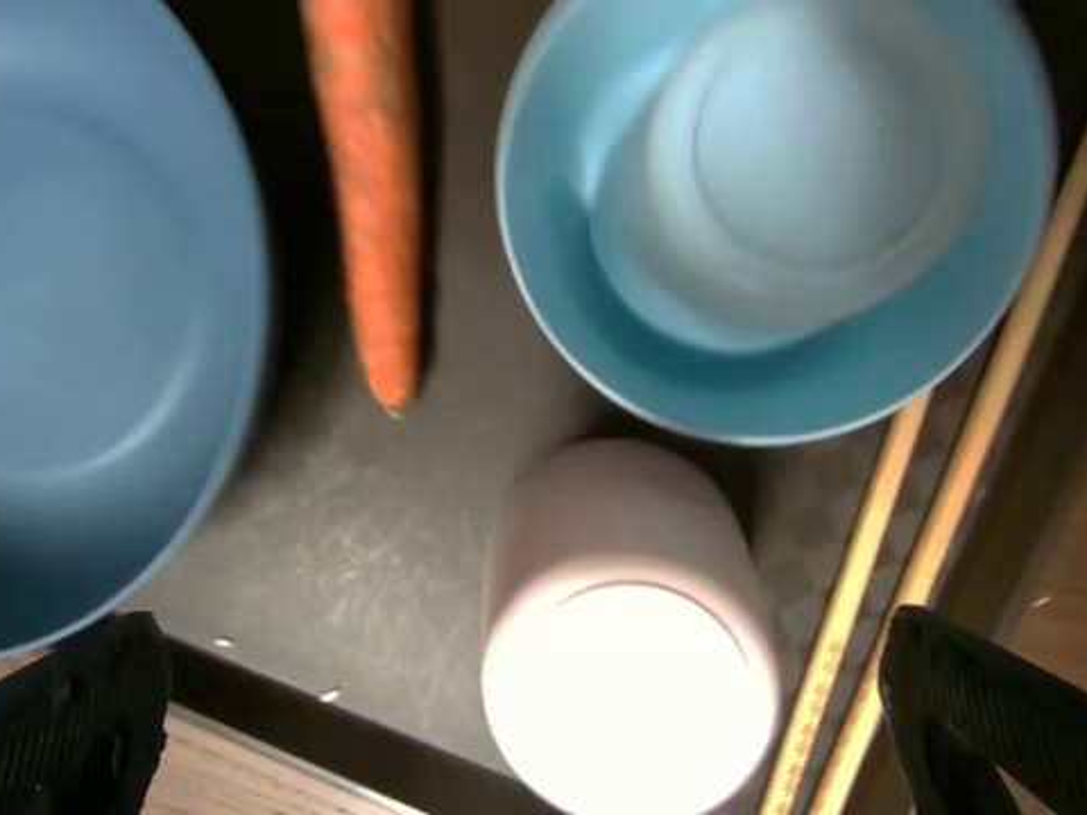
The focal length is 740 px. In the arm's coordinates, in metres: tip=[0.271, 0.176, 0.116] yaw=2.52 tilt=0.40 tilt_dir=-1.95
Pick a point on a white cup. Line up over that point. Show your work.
White cup: pixel (632, 680)
Where the gripper would land: (532, 575)
Gap right in the image ~ 0.019 m
Gap up in the image ~ -0.017 m
Image right, in the arm's axes = (cos(yaw), sin(yaw)) = (cos(2.52), sin(2.52)) = (-0.813, 0.582)
Image up, in the arm's axes = (-sin(yaw), cos(yaw)) = (-0.582, -0.813)
Move = gap right * image right + gap up * image up = 0.019 * (-0.813, 0.582) + (-0.017) * (-0.582, -0.813) = (-0.006, 0.025) m
Goal = tip + move = (0.271, 0.176) + (-0.006, 0.025) = (0.265, 0.201) m
Distance to move = sqrt((-0.006)**2 + 0.025**2) = 0.026 m
Lined up already (within 0.02 m)? 0.026 >= 0.02, so no
